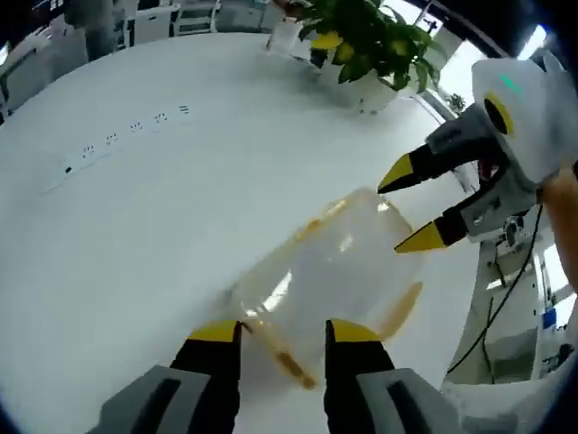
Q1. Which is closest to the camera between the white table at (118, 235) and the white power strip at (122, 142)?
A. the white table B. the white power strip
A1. A

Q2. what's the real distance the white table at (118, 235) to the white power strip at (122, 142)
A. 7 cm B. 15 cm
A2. B

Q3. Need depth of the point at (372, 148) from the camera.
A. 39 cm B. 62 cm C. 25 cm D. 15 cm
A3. A

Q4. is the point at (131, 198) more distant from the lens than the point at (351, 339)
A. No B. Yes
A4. B

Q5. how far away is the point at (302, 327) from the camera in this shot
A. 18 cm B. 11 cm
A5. A

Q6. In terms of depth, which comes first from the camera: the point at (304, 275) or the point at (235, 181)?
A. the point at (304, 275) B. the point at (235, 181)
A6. A

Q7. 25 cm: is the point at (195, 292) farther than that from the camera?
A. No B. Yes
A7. A

